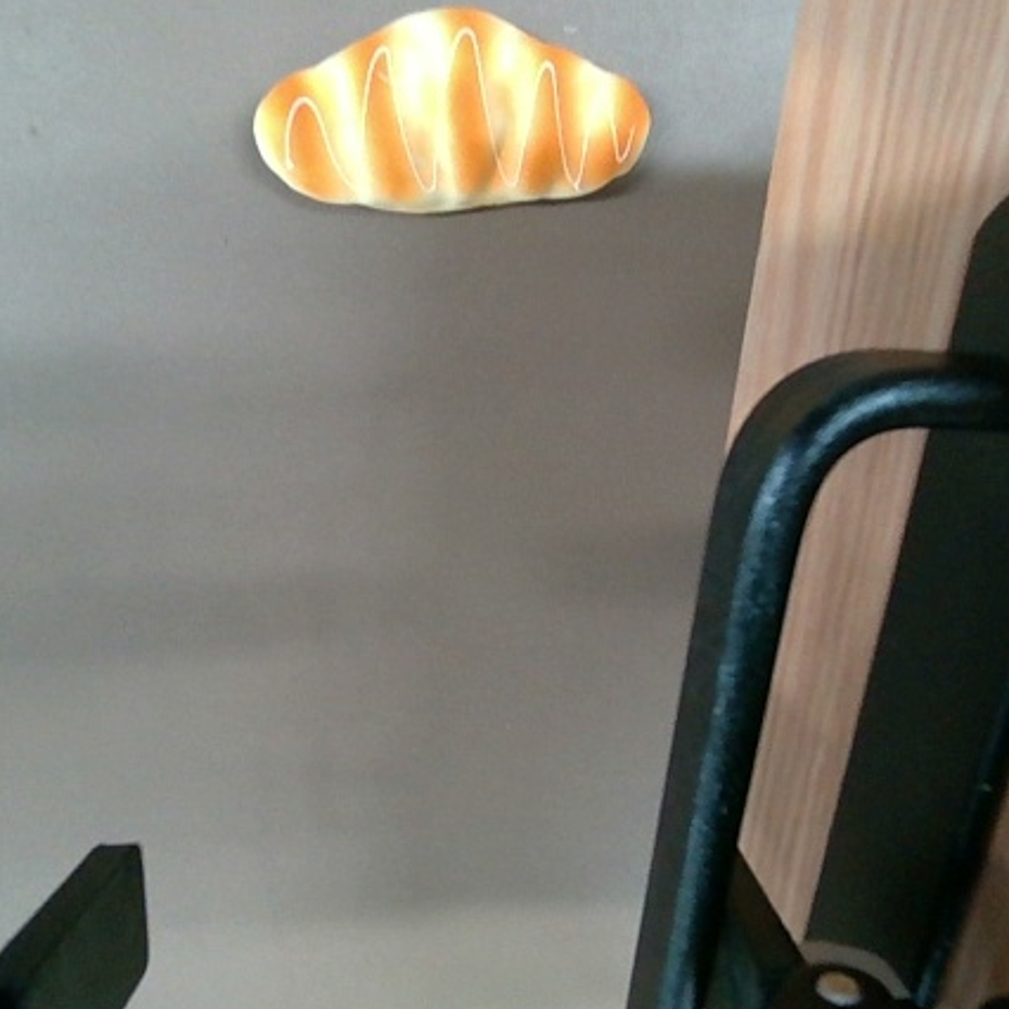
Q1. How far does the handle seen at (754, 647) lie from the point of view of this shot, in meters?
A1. Around 0.107 m.

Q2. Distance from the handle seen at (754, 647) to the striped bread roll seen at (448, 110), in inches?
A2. Around 9.6 in.

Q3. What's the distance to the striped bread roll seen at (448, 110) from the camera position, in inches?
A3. Around 11.7 in.

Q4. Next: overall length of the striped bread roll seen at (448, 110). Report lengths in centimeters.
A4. Around 13.3 cm.

